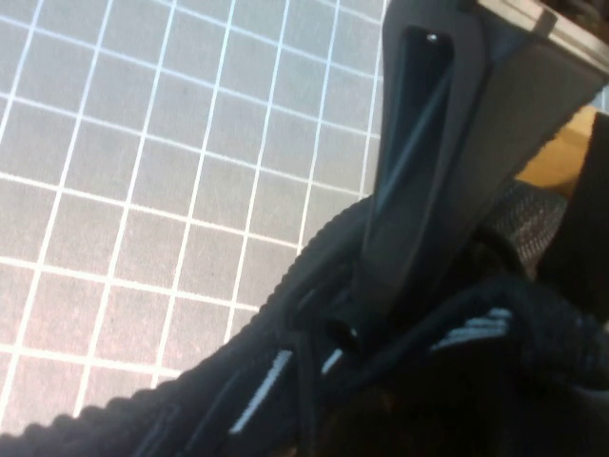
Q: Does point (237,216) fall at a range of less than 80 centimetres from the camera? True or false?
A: true
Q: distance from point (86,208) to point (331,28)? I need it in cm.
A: approximately 22.8 centimetres
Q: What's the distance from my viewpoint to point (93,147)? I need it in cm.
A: approximately 35.4 centimetres
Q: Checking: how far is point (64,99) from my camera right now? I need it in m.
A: approximately 0.353 metres
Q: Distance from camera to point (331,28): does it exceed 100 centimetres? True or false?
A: false
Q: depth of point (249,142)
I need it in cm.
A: approximately 39.5 centimetres
